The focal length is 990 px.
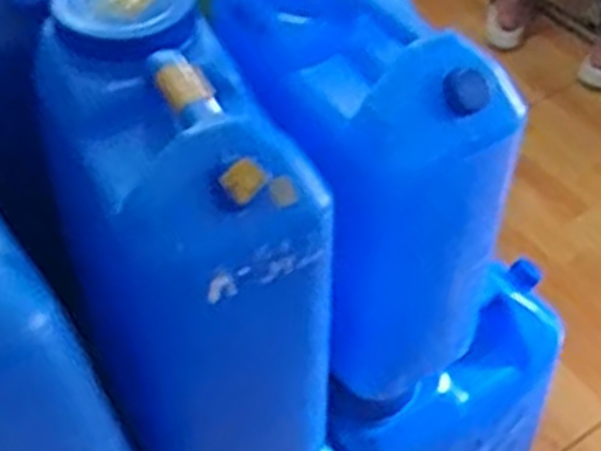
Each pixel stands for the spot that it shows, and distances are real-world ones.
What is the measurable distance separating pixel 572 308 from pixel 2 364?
130.1 cm

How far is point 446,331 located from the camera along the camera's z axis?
1.07m

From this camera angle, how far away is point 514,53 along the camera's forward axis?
7.497 feet

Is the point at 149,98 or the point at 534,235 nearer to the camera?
the point at 149,98

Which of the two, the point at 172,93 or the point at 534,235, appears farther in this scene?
the point at 534,235

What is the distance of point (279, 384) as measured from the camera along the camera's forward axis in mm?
946

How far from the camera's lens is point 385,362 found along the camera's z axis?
104.3 centimetres

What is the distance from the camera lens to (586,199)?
6.480ft

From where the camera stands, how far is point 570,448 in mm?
1589

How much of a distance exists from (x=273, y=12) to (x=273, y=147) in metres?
0.20

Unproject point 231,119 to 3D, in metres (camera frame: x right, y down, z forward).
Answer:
(-0.052, -0.082, 0.766)

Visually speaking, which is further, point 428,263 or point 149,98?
point 428,263

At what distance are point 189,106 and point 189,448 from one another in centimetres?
35.5

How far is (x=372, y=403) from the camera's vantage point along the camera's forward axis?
1.10 m

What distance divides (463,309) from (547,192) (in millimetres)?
997

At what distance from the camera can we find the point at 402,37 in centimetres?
89.5

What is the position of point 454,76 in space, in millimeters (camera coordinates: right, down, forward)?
(127, -122, 805)

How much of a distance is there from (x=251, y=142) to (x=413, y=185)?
168 mm

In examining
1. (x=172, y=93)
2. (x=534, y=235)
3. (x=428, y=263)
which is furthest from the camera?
(x=534, y=235)

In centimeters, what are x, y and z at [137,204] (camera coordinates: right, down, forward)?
(-12.5, -1.7, 78.2)

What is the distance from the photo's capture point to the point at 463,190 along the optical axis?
2.855 feet

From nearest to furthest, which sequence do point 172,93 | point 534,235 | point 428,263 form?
point 172,93 → point 428,263 → point 534,235

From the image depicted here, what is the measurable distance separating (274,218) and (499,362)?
22.17 inches
